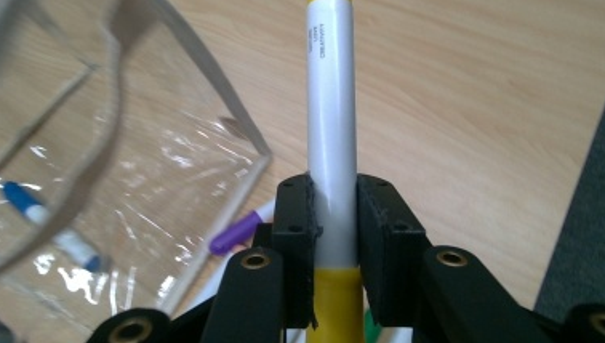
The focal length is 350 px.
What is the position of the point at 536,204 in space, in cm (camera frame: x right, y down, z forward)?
(18.7, 2.6, 27.5)

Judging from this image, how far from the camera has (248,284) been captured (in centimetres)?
6.4

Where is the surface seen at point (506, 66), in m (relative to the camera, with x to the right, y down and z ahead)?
(0.198, -0.101, 0.336)

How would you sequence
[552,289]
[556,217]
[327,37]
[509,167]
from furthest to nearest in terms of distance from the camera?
1. [552,289]
2. [509,167]
3. [556,217]
4. [327,37]

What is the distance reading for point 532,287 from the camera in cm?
24.9

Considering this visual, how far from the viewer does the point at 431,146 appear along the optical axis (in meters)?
0.31

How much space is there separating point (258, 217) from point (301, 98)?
0.13m

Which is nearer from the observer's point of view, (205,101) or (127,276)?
(127,276)

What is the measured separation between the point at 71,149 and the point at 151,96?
92 millimetres

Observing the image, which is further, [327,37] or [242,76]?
[242,76]

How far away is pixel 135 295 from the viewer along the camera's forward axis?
0.27 m

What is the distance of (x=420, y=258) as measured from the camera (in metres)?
0.08

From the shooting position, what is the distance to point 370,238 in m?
0.09

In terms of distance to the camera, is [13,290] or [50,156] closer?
[13,290]

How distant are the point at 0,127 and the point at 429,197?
0.43 meters

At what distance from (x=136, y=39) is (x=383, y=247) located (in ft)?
0.53

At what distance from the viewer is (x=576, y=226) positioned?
89.4cm

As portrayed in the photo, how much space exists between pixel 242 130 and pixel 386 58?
17.5 centimetres

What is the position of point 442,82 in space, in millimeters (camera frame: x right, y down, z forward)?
(135, -85, 335)

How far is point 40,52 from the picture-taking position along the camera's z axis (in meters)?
0.40

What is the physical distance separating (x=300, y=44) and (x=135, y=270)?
27.0cm

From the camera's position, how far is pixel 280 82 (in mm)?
352

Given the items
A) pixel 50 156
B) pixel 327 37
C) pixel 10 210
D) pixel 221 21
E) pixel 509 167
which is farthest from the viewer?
pixel 221 21
